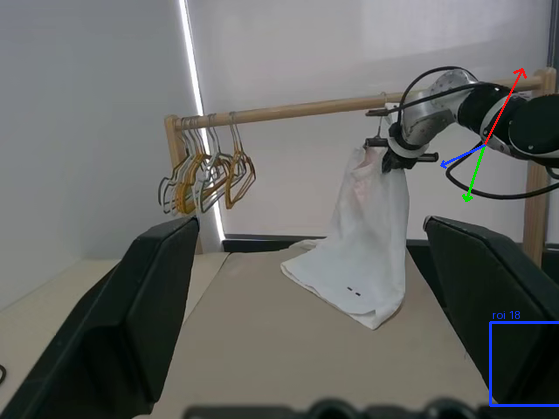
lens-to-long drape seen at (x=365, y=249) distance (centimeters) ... 66
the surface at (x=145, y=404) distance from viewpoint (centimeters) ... 7
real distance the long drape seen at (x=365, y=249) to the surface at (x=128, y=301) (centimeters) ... 63
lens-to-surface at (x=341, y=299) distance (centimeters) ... 53
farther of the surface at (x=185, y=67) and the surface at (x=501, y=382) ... surface at (x=185, y=67)
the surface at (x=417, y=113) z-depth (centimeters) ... 47
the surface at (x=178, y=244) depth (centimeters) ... 9
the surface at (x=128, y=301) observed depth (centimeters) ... 6
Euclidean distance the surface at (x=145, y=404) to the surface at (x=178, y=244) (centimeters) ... 4
